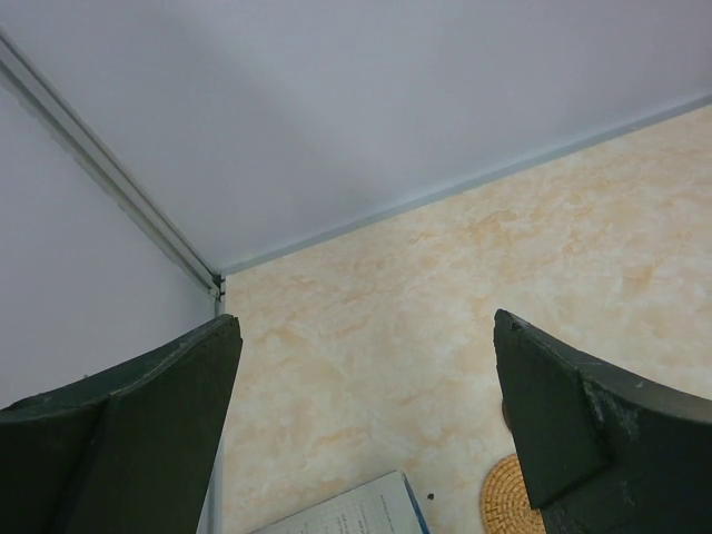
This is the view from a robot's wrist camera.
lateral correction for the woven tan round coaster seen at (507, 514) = Right.
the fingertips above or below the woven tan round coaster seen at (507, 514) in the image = Above.
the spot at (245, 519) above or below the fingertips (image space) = Below.
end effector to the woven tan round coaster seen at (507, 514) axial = 0.5 centimetres.
